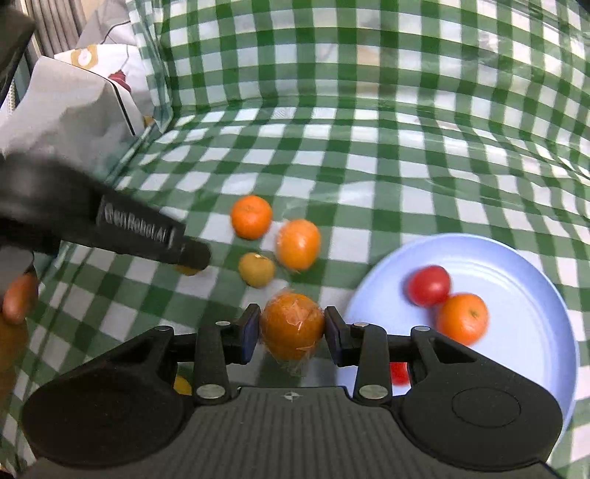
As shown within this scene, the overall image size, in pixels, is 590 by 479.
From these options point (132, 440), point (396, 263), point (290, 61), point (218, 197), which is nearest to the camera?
point (132, 440)

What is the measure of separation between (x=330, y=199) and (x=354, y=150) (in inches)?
3.65

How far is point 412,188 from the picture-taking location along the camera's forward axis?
259 millimetres

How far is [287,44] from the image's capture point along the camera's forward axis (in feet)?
1.089

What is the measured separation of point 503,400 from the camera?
0.139 ft

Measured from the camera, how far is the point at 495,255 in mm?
184

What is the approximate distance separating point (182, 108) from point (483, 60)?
0.513m

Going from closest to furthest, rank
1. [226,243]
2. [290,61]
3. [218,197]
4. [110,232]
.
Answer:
[110,232] < [226,243] < [218,197] < [290,61]

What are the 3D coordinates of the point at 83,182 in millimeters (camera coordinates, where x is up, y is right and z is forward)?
(19, -61, 62)

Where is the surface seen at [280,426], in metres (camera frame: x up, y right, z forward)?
(-0.036, -0.003, 0.047)

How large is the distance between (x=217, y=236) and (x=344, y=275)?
123mm

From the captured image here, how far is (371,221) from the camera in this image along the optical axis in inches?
9.56

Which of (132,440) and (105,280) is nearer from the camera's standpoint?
(132,440)

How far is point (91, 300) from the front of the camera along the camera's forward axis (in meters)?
0.214

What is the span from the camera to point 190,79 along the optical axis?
0.390 m

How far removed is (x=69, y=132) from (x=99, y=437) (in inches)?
15.51

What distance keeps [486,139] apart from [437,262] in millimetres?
252

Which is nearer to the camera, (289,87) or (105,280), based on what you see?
(105,280)

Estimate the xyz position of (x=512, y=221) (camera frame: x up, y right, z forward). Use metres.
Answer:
(0.026, 0.231, 0.221)

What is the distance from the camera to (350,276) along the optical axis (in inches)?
8.53

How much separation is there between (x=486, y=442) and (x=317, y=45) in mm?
445

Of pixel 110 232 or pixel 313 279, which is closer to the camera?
pixel 110 232

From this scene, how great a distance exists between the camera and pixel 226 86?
394mm
